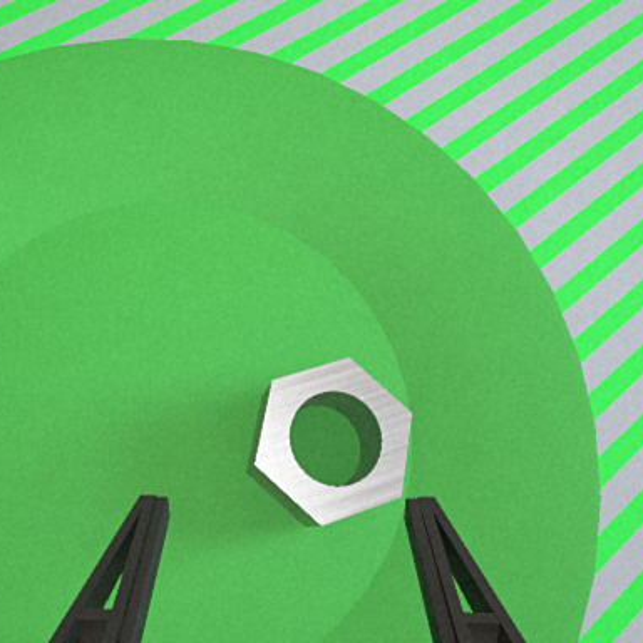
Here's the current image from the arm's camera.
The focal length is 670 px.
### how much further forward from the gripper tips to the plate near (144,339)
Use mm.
Still 92 mm.

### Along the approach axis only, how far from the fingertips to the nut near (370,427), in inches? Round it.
Close to 3 in.

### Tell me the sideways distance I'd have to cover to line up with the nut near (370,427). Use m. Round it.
Approximately 0.02 m to the right.

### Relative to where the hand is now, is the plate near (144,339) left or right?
Going by the photo, left.

